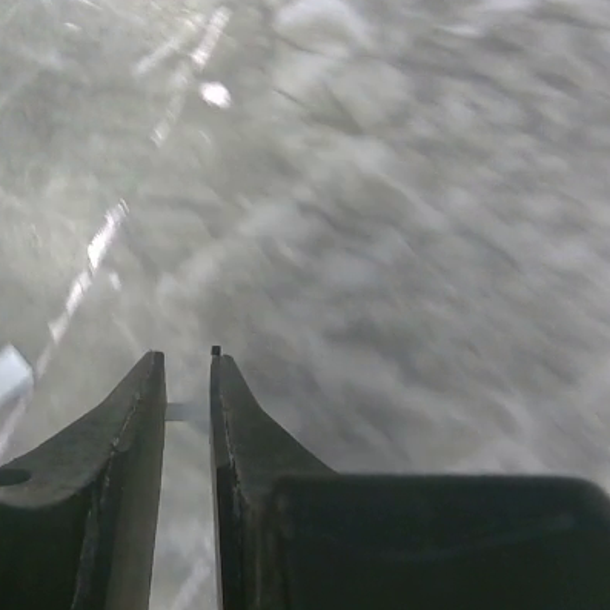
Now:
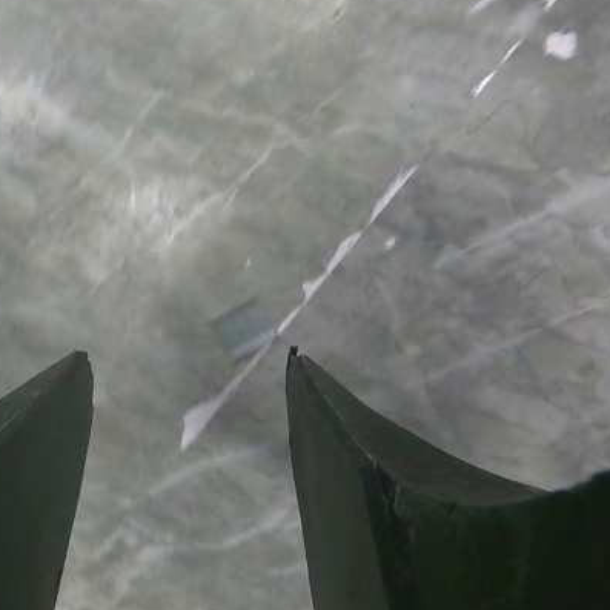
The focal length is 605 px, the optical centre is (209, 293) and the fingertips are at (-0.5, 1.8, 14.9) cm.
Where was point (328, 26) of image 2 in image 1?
[18, 99]
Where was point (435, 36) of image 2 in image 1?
[110, 97]
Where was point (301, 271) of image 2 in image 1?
[45, 315]
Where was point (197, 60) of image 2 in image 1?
out of view
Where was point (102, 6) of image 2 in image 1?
out of view
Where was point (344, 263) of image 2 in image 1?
[82, 304]
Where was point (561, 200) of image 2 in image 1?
[246, 223]
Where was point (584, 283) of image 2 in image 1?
[283, 290]
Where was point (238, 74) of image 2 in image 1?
out of view
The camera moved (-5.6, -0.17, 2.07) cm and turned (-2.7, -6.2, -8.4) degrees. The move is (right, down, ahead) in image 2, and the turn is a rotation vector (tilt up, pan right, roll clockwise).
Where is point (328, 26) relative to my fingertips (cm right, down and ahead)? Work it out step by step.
In image 1: (18, 99)
Lens distortion: small
With the camera's turn undone = (18, 99) rotated by (2.7, 6.2, 8.4) degrees = (117, 51)
Shift in x = 117 - 328 = -211 px
Pixels from centre = 117 - 209 = -92 px
Depth = (focal length * move right - pixels from centre * move ahead) / shift = (605 * (-5.6) - (-92) * 2.07) / (-211) = (-3388 - (-190.44)) / (-211) = -3197.56 / (-211) = 15.2 cm
Right of the camera = (x - centre x) * depth / focal length = (328 - 209) * 15.2 / 605 = 3.0 cm
Down from the camera = (y - centre y) * depth / focal length = (26 - 293) * 15.2 / 605 = -6.7 cm
From the fingertips = (right, down, depth) - fingertips = (3.0, -6.7, 15.2) - (-0.5, 1.8, 14.9) = (3.5, -8.5, 0.3) cm
Between the fingers? no
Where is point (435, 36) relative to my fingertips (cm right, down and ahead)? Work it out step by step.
In image 1: (110, 97)
Lens distortion: small
With the camera's turn undone = (110, 97) rotated by (2.7, 6.2, 8.4) degrees = (207, 59)
Shift in x = 207 - 435 = -228 px
Pixels from centre = 207 - 209 = -2 px
Depth = (focal length * move right - pixels from centre * move ahead) / shift = (605 * (-5.6) - (-2) * 2.07) / (-228) = (-3388 - (-4.14)) / (-228) = -3383.86 / (-228) = 14.8 cm
Right of the camera = (x - centre x) * depth / focal length = (435 - 209) * 14.8 / 605 = 5.5 cm
Down from the camera = (y - centre y) * depth / focal length = (36 - 293) * 14.8 / 605 = -6.3 cm
From the fingertips = (right, down, depth) - fingertips = (5.5, -6.3, 14.8) - (-0.5, 1.8, 14.9) = (6.0, -8.1, -0.1) cm
Between the fingers? no
